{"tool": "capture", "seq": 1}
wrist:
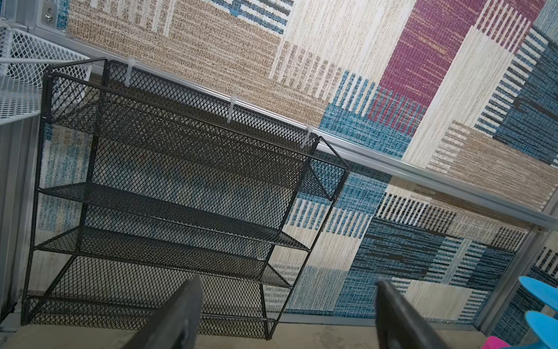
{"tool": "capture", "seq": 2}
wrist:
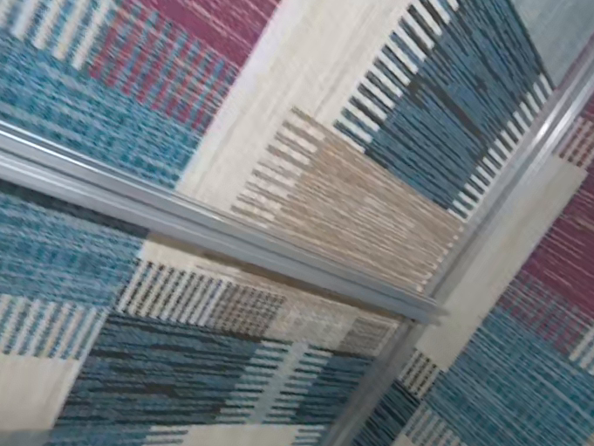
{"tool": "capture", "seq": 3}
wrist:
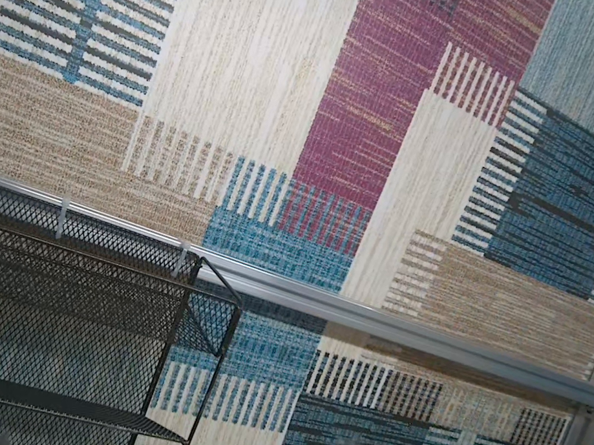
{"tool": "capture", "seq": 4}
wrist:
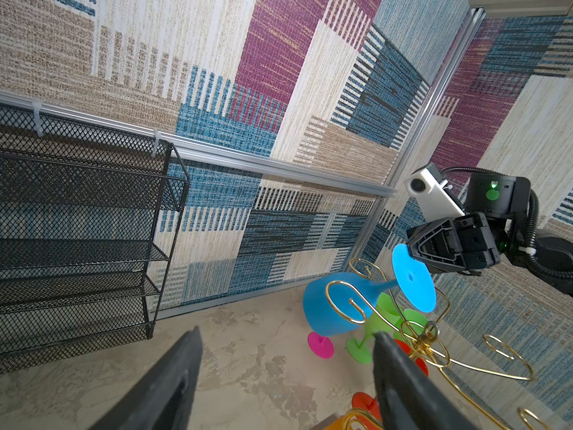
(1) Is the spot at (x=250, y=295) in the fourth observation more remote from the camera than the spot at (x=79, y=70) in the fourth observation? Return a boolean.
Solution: true
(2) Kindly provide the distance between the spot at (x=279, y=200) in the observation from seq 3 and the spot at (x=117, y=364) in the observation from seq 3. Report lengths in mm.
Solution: ~266 millimetres
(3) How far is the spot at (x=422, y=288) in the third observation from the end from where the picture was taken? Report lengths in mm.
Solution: ~979 millimetres
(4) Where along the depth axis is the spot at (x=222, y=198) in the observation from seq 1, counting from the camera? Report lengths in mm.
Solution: ~477 millimetres
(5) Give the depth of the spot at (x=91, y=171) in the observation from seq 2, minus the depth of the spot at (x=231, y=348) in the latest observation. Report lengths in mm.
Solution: -128 millimetres
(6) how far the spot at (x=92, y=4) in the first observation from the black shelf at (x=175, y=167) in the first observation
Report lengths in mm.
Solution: ~238 millimetres
